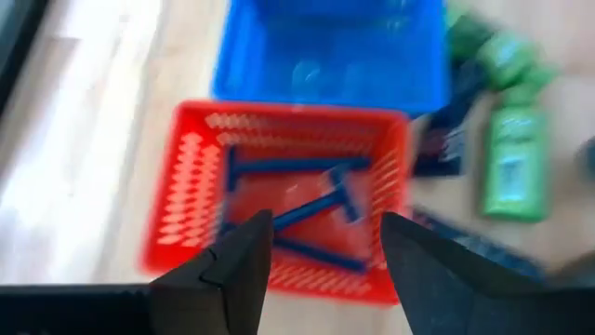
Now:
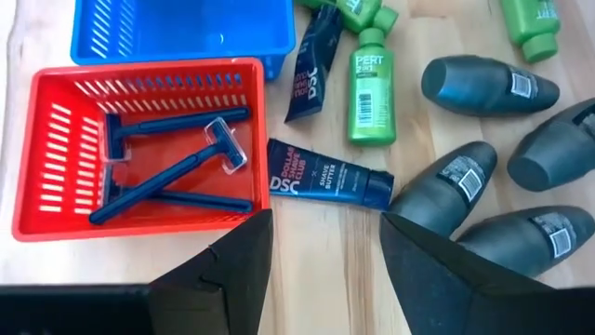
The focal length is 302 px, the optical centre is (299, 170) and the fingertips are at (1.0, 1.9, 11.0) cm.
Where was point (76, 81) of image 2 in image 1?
[211, 115]
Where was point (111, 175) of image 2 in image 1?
[224, 209]
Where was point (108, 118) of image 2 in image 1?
[230, 151]
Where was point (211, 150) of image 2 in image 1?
[327, 198]
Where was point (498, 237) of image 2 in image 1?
out of view
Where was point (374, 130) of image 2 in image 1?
[519, 205]
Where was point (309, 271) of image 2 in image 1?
out of view
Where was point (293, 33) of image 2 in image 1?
[448, 90]
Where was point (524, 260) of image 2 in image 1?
out of view
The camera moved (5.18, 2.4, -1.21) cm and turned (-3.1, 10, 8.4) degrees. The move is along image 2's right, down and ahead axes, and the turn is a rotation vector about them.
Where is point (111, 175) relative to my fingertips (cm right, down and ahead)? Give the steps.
Same point in image 1: (224, 209)
Lens distortion: small
With the camera's turn undone = (224, 209) rotated by (3.1, -10, -8.4) degrees = (172, 209)
Disparity in x = 172 - 111 = 61 px
Pixels from centre = 172 - 299 = -127 px
Depth = (focal length × move right - pixels from centre × move ahead) / disparity = (302 × 5.18 - (-127) × (-1.21)) / 61 = (1564.36 - 153.67) / 61 = 1410.69 / 61 = 23.1 cm
Right of the camera ≈ -14.6 cm
Down from the camera ≈ 0.4 cm
Offset = (right, down, depth) - fingertips = (-14.6, 0.4, 23.1) - (1.0, 1.9, 11.0) = (-15.6, -1.5, 12.1) cm
Between the fingers? no
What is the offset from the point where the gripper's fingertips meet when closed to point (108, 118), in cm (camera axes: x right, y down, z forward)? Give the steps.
Same point in image 1: (230, 151)
Lens distortion: small
With the camera's turn undone = (230, 151) rotated by (3.1, -10, -8.4) degrees = (168, 148)
Disparity in x = 168 - 108 = 60 px
Pixels from centre = 168 - 299 = -131 px
Depth = (focal length × move right - pixels from centre × move ahead) / disparity = (302 × 5.18 - (-131) × (-1.21)) / 60 = (1564.36 - 158.51) / 60 = 1405.85 / 60 = 23.4 cm
Right of the camera ≈ -15.1 cm
Down from the camera ≈ -4.0 cm
Offset = (right, down, depth) - fingertips = (-15.1, -4.0, 23.4) - (1.0, 1.9, 11.0) = (-16.1, -5.9, 12.4) cm
Between the fingers? no
